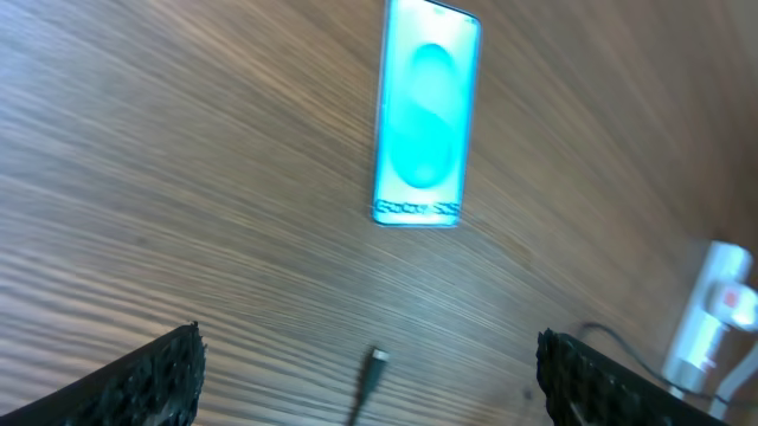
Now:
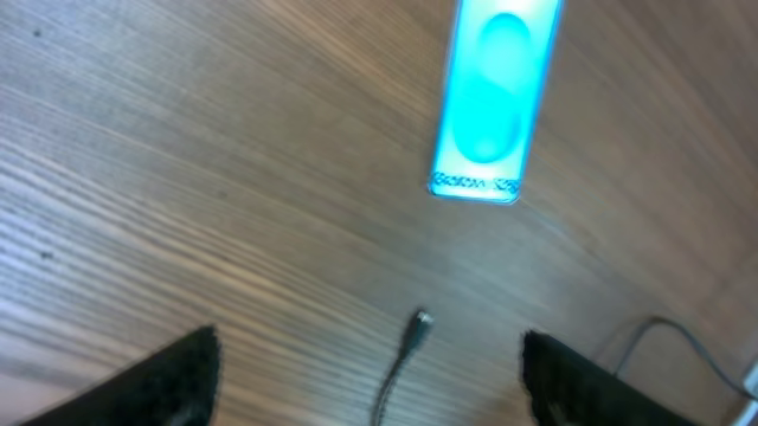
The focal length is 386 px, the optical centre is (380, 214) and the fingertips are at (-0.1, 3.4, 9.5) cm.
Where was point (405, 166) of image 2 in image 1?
[346, 195]
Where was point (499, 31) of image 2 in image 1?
[426, 60]
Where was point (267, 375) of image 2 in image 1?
out of view
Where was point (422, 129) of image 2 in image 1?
[361, 157]
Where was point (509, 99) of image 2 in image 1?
[442, 125]
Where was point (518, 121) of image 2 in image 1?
[451, 145]
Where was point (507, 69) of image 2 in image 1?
[437, 96]
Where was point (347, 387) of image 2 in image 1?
out of view
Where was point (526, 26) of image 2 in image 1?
[450, 55]
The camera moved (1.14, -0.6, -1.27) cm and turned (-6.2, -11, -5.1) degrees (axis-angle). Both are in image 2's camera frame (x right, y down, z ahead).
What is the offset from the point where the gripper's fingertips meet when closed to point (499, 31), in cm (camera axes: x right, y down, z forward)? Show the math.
Same point in image 1: (426, 60)
Lens distortion: small
Corrected for the turn = (426, 60) rotated by (6.2, 11, 5.1) degrees = (526, 9)
Shift in x = 526 - 499 = 27 px
Pixels from centre = 526 - 380 = 146 px
Depth = (focal length * move right - pixels from centre * move ahead) / shift = (386 * 1.14 - 146 * (-1.27)) / 27 = (440.04 - (-185.42)) / 27 = 625.46 / 27 = 23.2 cm
Right of the camera ~ 7.2 cm
Down from the camera ~ -11.1 cm
From the fingertips = (right, down, depth) - fingertips = (7.2, -11.1, 23.2) - (-0.1, 3.4, 9.5) = (7.3, -14.5, 13.7) cm
If I closed now, would that point be between the fingertips? no
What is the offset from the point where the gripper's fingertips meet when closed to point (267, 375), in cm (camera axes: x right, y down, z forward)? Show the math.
Same point in image 1: out of view, so can't triangulate
Depth ~ 26.1 cm
Right of the camera = (x - centre x) * depth / focal length = (267 - 380) * 26.1 / 386 = -7.6 cm
Down from the camera = (y - centre y) * depth / focal length = (375 - 214) * 26.1 / 386 = 10.9 cm
From the fingertips = (right, down, depth) - fingertips = (-7.6, 10.9, 26.1) - (-0.1, 3.4, 9.5) = (-7.5, 7.5, 16.6) cm
If I closed now, would that point be between the fingertips? no
